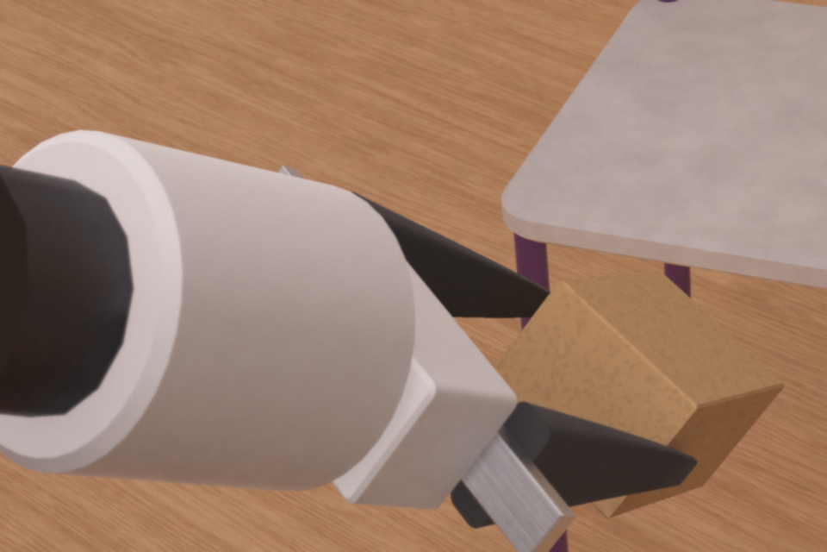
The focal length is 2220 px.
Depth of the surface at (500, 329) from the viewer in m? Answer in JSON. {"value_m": 2.52}
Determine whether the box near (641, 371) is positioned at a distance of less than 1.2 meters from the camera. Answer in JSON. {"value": true}
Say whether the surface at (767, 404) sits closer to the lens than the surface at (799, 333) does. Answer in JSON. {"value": true}
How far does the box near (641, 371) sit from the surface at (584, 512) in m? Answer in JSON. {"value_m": 1.67}
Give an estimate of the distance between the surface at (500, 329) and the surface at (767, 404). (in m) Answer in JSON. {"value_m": 1.87}
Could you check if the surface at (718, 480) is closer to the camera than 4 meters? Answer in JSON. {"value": true}
